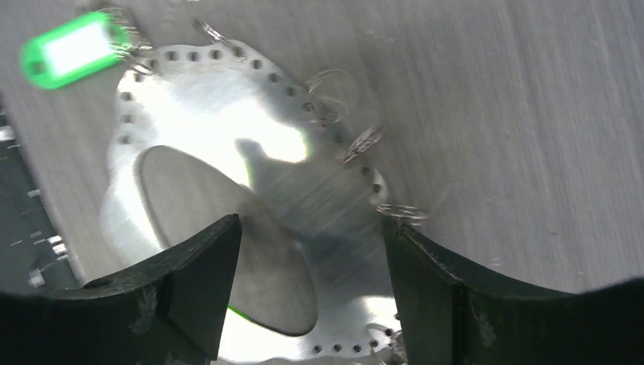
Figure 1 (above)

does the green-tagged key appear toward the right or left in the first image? Left.
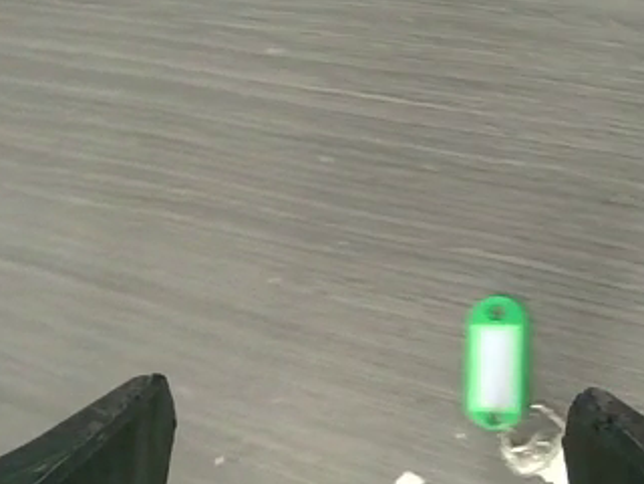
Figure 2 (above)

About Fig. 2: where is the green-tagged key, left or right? Right.
